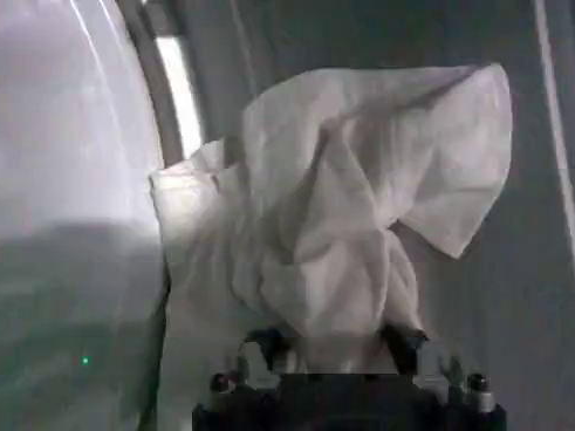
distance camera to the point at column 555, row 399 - 21.4 cm
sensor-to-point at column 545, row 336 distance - 22.6 cm
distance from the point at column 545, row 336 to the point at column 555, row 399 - 3.5 cm
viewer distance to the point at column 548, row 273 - 23.6 cm
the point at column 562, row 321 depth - 22.7 cm
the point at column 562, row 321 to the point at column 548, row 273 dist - 3.0 cm
